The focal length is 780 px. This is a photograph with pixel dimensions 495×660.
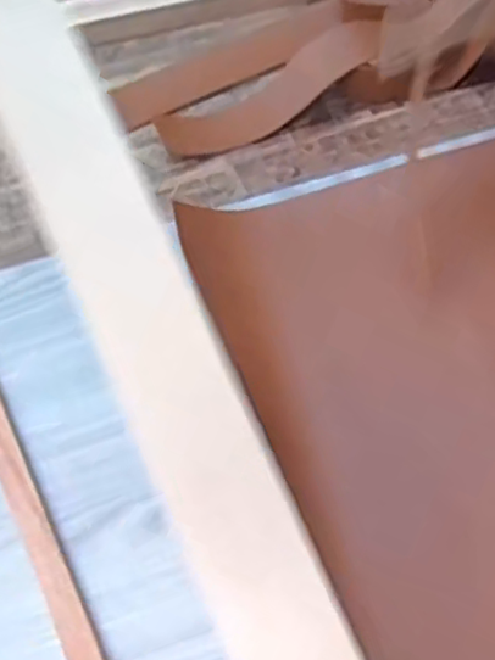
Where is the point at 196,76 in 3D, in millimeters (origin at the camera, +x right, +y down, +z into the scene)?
(-43, -237, 777)

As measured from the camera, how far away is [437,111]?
0.677 meters

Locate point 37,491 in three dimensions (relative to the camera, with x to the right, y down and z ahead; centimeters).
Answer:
(-13.7, 10.9, 53.1)

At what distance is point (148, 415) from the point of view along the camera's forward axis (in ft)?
1.125

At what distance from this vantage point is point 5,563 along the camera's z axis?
51.4cm

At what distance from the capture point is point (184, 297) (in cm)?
36.2

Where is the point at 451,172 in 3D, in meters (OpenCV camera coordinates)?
(0.162, -0.122, 0.607)

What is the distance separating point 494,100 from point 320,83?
0.502 feet

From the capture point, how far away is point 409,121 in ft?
2.225

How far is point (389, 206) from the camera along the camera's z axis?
0.607 m

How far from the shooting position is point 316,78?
2.323 feet

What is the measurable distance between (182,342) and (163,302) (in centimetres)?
2.0

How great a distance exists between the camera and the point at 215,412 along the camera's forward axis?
0.346m

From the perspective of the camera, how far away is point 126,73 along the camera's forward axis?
77.7cm
